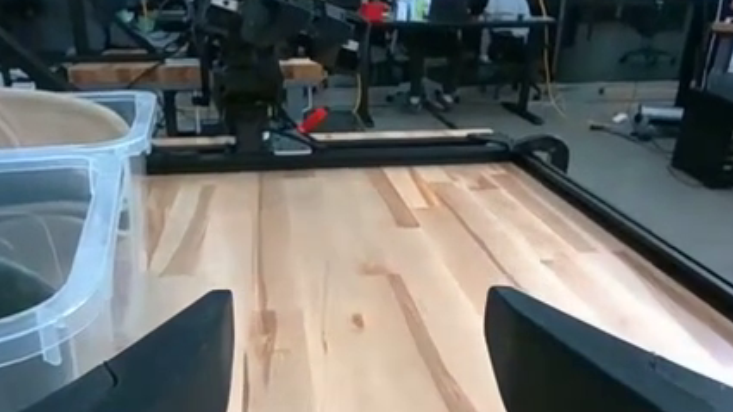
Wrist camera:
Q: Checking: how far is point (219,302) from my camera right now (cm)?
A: Looking through the camera, point (219,302) is about 9.7 centimetres away.
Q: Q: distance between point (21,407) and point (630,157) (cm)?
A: The distance from point (21,407) to point (630,157) is 414.3 centimetres.
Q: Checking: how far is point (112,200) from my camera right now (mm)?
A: From where the picture was taken, point (112,200) is about 236 millimetres away.
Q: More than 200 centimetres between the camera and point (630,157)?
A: yes
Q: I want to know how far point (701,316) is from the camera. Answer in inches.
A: Measured from the camera, point (701,316) is 17.4 inches away.
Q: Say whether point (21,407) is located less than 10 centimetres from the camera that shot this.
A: no
